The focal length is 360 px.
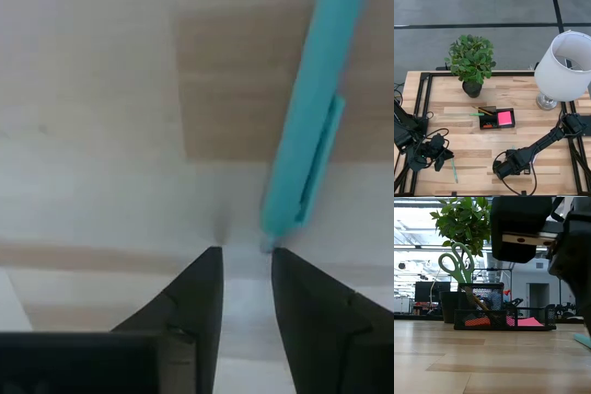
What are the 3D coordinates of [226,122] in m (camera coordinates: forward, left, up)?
(0.093, -0.008, 0.020)

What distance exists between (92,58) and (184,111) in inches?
1.03

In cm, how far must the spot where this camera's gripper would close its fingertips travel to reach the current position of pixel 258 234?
0.8

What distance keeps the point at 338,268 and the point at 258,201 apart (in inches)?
1.40

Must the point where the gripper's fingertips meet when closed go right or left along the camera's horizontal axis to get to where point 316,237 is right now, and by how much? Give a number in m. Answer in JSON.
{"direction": "right", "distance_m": 0.021}

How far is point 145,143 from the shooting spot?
0.100 meters

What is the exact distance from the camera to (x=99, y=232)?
12.0cm

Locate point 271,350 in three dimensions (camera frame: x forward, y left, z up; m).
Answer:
(0.138, -0.029, -0.061)

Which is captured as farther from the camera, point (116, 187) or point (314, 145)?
point (116, 187)

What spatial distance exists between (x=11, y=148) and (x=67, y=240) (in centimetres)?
3.5

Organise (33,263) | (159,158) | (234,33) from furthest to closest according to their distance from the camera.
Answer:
(33,263)
(159,158)
(234,33)

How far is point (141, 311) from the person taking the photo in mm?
67

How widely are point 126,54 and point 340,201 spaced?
0.070 meters

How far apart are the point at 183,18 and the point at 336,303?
0.231ft

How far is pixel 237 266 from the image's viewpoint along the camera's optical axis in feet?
0.388

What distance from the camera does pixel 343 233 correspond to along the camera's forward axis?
0.105 metres

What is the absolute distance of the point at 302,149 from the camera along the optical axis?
0.088 metres

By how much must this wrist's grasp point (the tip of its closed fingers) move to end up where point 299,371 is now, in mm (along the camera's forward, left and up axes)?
(-28, -8, -21)

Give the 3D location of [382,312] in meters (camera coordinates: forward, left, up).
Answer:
(0.064, -0.035, -0.022)

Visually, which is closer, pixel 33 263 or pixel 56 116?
pixel 56 116

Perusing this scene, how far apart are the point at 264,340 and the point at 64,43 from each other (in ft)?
0.393

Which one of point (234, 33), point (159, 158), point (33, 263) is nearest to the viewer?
point (234, 33)

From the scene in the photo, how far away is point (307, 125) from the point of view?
0.279 ft

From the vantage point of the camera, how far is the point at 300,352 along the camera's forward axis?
80 millimetres

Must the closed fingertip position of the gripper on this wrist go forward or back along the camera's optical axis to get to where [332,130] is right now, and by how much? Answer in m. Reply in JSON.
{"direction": "back", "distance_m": 0.022}

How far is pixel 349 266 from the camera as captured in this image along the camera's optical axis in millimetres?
111
